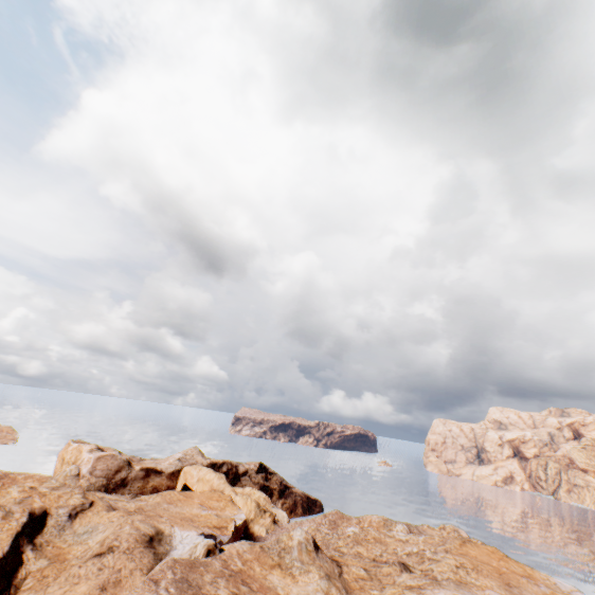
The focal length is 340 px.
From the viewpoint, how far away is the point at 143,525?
26.4 meters

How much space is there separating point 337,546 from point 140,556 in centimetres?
2028

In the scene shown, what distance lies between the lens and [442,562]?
29.1 meters

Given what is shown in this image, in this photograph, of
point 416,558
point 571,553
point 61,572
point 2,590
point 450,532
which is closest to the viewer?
point 2,590

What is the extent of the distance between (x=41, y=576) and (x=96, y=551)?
3.28 metres

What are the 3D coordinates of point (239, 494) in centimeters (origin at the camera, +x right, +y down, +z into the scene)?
(-916, 3156, 5322)

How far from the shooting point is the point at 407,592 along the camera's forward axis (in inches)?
965

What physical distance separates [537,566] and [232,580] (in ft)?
243

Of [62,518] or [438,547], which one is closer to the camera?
[62,518]

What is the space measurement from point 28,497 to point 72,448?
3746 centimetres

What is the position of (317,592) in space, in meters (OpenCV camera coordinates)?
(1.31, 20.29, 23.07)

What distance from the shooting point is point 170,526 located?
27.6 m

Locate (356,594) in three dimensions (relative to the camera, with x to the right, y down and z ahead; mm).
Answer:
(4244, 21815, 24675)

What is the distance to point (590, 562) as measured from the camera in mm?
72311

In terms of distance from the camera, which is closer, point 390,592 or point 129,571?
point 129,571

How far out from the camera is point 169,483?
56.2 m

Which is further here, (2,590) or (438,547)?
(438,547)

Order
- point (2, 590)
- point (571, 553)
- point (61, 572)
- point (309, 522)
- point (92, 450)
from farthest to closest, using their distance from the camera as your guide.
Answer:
point (571, 553) > point (92, 450) > point (309, 522) > point (61, 572) > point (2, 590)

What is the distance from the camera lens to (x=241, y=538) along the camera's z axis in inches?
1817

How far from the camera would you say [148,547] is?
24.1m

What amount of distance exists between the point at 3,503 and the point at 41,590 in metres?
11.5

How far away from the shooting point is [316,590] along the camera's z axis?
23.2m

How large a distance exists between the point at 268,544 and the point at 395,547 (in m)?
15.1
